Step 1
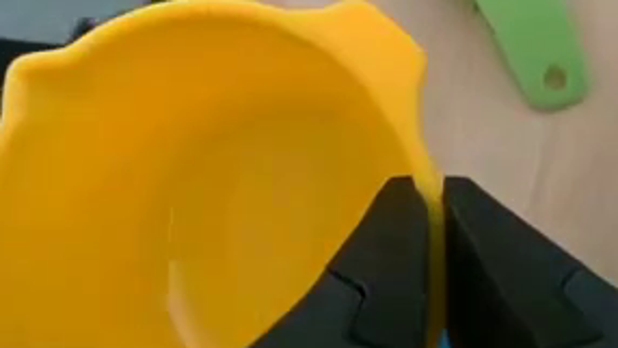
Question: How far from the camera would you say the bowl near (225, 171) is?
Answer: About 143 millimetres from the camera.

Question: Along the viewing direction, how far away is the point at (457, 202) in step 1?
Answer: Its depth is about 93 millimetres.

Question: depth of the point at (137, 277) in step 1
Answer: Around 141 millimetres.

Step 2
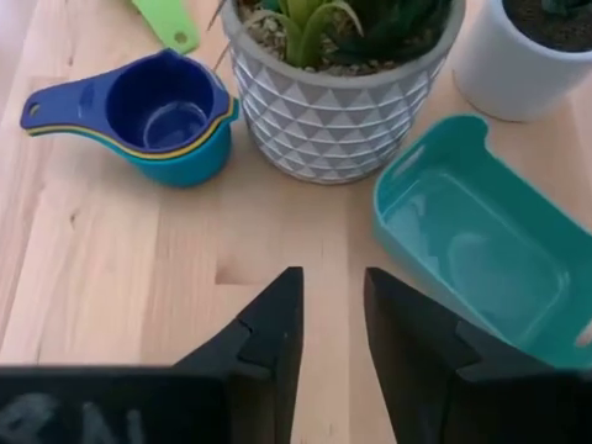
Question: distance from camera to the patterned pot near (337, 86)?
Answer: It's 190 millimetres away.

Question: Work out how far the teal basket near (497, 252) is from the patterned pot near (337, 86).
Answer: roughly 179 millimetres

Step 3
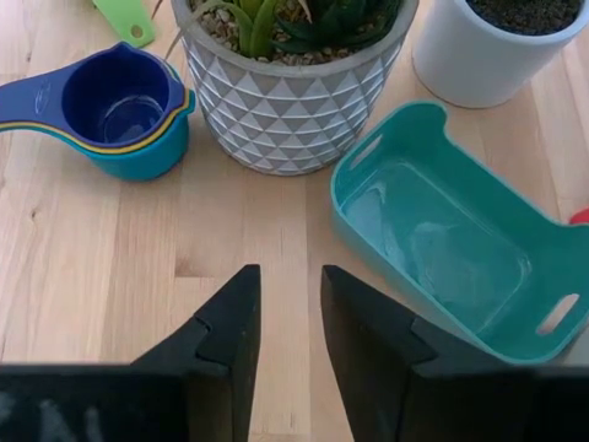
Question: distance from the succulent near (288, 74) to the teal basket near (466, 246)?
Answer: 185 millimetres

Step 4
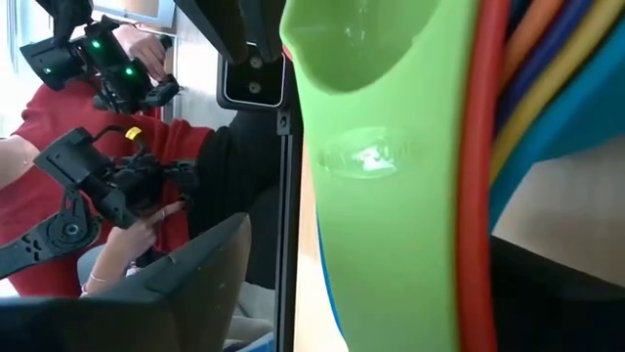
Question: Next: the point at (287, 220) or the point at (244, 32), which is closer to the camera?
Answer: The point at (244, 32).

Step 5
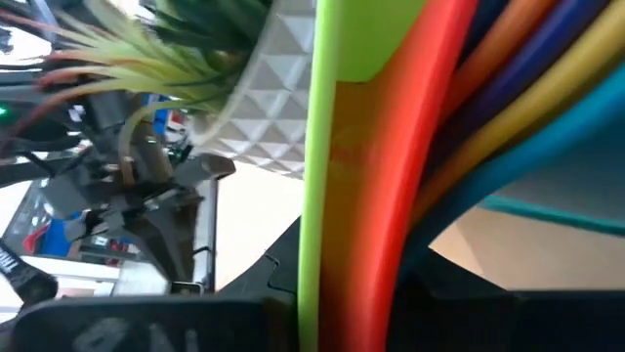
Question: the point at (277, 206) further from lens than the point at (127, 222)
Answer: Yes

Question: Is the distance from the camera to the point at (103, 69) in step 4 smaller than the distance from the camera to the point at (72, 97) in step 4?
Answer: Yes

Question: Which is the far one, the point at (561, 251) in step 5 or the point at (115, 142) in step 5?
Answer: That's the point at (115, 142) in step 5.

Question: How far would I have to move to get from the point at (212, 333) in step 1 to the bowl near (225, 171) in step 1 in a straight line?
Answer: That's roughly 31 millimetres.

